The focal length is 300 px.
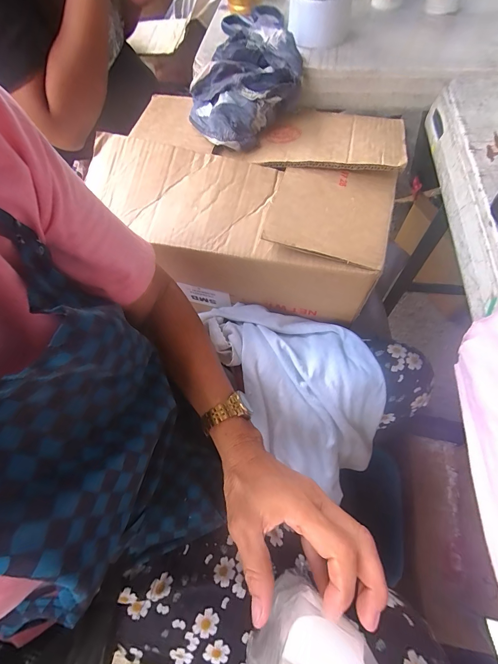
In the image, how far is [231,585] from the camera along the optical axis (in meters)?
0.276

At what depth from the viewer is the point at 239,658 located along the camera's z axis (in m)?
0.260

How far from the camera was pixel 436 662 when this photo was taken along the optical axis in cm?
26.0

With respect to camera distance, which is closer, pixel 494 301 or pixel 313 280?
pixel 494 301

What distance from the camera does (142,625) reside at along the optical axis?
0.914ft

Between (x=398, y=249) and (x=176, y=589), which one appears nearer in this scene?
(x=176, y=589)

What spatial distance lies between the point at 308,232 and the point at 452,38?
0.386 m

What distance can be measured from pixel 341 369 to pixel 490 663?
52.6 cm

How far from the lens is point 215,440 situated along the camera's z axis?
0.918 ft

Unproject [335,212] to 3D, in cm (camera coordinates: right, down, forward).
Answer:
(9.5, -13.2, 33.2)

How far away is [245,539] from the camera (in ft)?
0.709

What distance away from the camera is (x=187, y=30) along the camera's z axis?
2.850 feet

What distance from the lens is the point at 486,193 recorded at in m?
0.271

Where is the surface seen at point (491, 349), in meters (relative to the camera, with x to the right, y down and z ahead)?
(0.180, 0.013, 0.223)

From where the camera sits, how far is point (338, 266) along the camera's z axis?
311 millimetres

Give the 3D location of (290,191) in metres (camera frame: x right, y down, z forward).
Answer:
(0.047, -0.162, 0.347)

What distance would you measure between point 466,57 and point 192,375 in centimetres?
53.1

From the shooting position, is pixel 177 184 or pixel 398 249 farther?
pixel 398 249

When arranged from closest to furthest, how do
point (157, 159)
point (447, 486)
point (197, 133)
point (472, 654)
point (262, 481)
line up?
point (262, 481)
point (157, 159)
point (197, 133)
point (472, 654)
point (447, 486)

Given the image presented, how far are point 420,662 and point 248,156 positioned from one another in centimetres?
53.6

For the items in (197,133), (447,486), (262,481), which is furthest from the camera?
(447,486)

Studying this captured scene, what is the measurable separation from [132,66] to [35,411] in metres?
0.882

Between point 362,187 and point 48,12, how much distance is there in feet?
1.943
